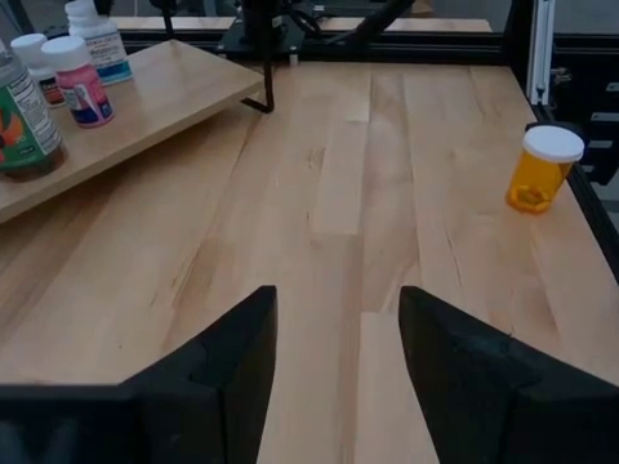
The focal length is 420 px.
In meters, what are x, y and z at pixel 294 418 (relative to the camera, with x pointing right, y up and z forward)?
(-0.009, -0.115, 0.257)

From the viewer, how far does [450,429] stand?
7.9cm

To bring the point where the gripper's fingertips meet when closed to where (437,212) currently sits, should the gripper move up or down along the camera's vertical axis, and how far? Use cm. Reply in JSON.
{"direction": "up", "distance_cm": 3.8}

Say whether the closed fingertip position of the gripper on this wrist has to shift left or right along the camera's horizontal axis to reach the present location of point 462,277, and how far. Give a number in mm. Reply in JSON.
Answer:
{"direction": "right", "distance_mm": 112}

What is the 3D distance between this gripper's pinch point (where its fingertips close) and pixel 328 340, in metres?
0.193

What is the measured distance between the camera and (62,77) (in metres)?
0.380

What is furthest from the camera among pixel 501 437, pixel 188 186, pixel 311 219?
pixel 188 186

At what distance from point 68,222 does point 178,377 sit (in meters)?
0.385

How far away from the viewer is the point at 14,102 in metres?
0.316

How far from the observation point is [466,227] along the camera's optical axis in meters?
0.371

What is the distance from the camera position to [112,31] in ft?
1.505

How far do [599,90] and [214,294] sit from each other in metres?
0.609

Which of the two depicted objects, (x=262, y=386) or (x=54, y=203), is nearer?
(x=262, y=386)

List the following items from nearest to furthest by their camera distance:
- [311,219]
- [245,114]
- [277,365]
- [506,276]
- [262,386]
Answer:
[262,386], [277,365], [506,276], [311,219], [245,114]

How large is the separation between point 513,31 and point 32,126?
1.902 feet

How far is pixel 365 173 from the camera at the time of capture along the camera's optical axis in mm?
429

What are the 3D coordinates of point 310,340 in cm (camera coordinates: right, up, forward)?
(0.0, -7.7, 29.4)

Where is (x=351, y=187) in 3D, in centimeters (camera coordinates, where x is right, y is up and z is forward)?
(4.1, 4.4, 41.3)

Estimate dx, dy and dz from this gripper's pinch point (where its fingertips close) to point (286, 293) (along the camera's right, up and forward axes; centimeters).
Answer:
(-2.7, -2.8, 21.5)

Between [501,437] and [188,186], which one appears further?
[188,186]

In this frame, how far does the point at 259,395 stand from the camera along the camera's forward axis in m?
0.084

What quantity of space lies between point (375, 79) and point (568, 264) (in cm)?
35.7

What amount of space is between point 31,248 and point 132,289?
11.4 cm

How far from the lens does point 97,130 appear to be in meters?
0.415

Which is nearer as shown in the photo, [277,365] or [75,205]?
[277,365]

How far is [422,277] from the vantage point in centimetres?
33.2
